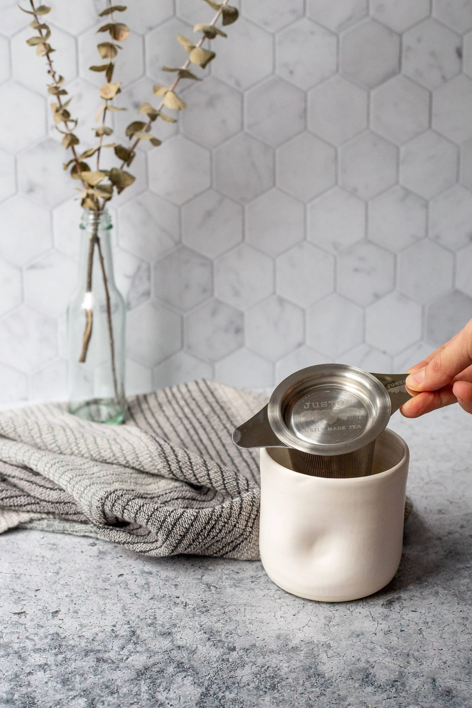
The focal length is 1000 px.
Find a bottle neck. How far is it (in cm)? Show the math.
Location: (95, 249)
Endpoints: (95, 212), (95, 289)
Size in the image = 289 - 212 = 77 px
Physical size: about 7.0 cm
Depth = focal length * physical size / size in the image = 1000 * 7.0 / 77 = 90.9 cm
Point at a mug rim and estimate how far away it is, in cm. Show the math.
Location: (352, 478)
Endpoints: (260, 453), (407, 460)
Size in the image = sqrt((407 - 260)^2 + (460 - 453)^2) = 147 px
Physical size: about 9.1 cm
Depth = focal length * physical size / size in the image = 1000 * 9.1 / 147 = 61.9 cm
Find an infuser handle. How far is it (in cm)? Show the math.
Location: (257, 432)
Endpoints: (233, 433), (287, 445)
Size in the image = sqrt((287 - 233)^2 + (445 - 433)^2) = 55 px
Physical size: about 3.5 cm
Depth = focal length * physical size / size in the image = 1000 * 3.5 / 55 = 63.6 cm
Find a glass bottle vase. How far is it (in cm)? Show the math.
Location: (97, 328)
Endpoints: (93, 211), (97, 421)
Size in the image = sqrt((97 - 93)^2 + (421 - 211)^2) = 210 px
Physical size: about 19.6 cm
Depth = focal length * physical size / size in the image = 1000 * 19.6 / 210 = 93.3 cm
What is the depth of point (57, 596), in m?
0.653
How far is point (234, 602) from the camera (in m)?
0.645
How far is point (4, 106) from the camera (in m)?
0.953
